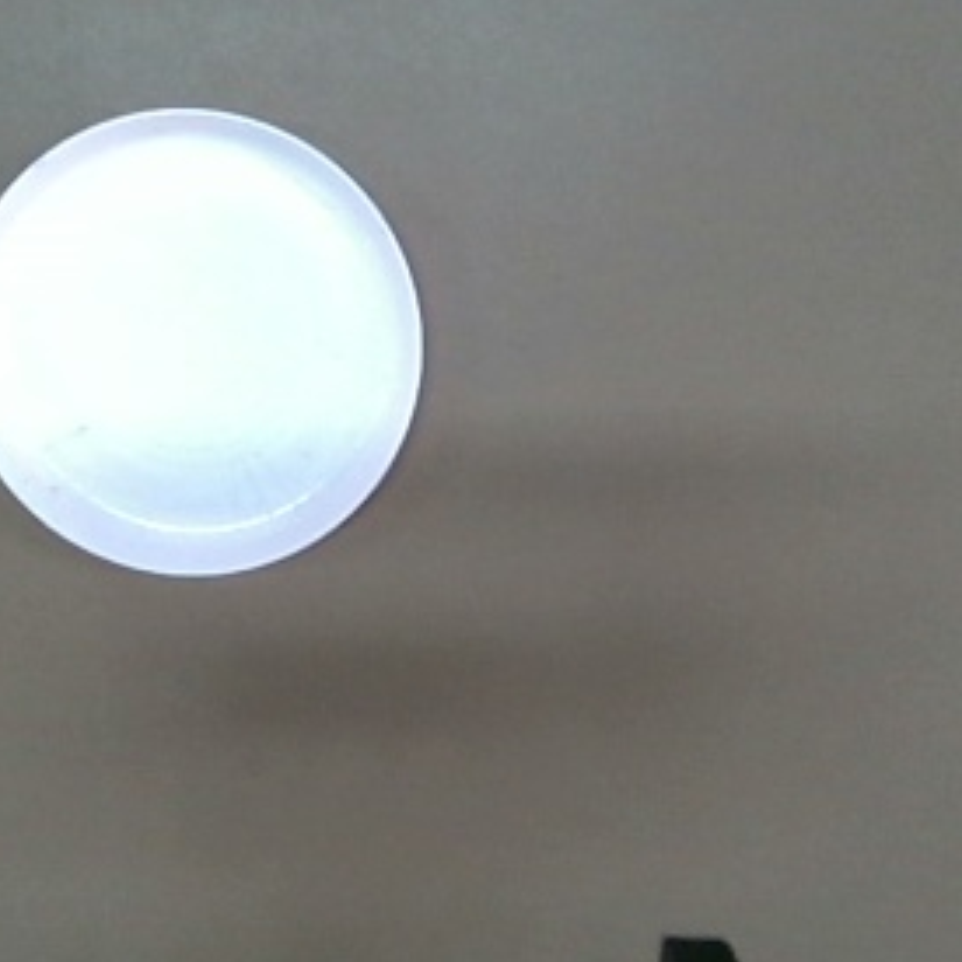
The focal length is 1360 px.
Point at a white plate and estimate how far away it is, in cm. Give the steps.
Location: (187, 295)
Endpoints: (22, 176), (356, 510)
Span in pixels = √((356 − 22)² + (510 − 176)²) = 472 px
Physical span ≈ 18.6 cm
Distance = focal length × physical span / span in pixels = 1360 × 18.6 / 472 = 53.6 cm
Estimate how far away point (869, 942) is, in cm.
60.2
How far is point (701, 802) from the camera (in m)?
0.590
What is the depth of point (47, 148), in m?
0.538
